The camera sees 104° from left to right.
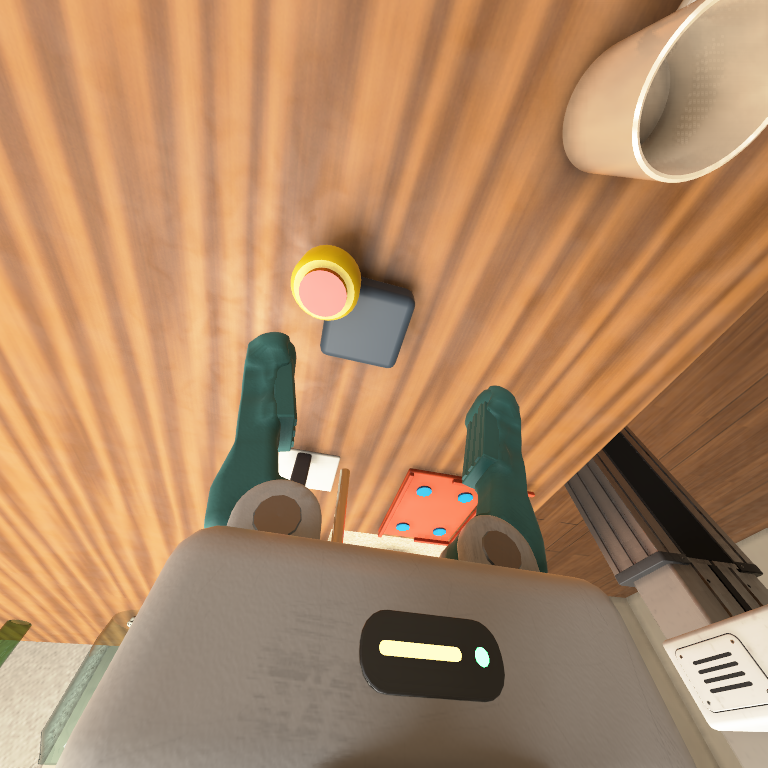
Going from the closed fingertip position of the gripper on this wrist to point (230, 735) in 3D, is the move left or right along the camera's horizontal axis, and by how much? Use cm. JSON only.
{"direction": "left", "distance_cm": 1.6}

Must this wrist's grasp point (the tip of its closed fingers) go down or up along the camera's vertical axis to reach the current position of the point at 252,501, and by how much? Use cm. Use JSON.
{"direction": "down", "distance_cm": 2.5}

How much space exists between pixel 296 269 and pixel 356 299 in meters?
0.055

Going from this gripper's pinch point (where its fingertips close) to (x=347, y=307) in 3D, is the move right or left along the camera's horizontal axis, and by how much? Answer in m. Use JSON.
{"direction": "left", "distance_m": 0.034}

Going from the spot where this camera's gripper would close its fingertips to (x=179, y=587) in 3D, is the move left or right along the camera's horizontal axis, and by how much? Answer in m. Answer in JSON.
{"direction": "left", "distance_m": 0.026}

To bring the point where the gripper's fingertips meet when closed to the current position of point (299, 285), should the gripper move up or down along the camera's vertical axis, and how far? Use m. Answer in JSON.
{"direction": "up", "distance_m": 0.083}

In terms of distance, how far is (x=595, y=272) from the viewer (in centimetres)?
32.4

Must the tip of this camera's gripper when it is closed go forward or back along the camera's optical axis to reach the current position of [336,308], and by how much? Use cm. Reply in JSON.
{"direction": "forward", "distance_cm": 13.7}

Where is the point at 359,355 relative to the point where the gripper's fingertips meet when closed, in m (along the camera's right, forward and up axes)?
(-0.029, 0.215, 0.031)

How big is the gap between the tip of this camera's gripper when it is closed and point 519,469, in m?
0.058

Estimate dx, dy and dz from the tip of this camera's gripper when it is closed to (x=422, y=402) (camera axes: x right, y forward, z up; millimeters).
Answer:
(54, 310, -28)

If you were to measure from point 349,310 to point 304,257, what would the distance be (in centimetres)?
5.7

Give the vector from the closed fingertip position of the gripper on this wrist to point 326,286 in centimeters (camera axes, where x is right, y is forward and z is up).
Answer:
(-4.9, 12.5, 7.9)

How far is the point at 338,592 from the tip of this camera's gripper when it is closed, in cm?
8.8

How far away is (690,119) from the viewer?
22.0 centimetres

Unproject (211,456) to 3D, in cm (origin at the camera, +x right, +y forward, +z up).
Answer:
(-28.8, 50.0, -12.1)

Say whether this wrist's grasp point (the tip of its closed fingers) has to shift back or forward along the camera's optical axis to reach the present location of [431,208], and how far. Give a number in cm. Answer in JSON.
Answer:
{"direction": "forward", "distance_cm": 16.3}

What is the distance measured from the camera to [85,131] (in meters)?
0.251

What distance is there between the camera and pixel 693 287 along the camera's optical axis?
13.17 inches

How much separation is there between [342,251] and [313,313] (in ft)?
0.200
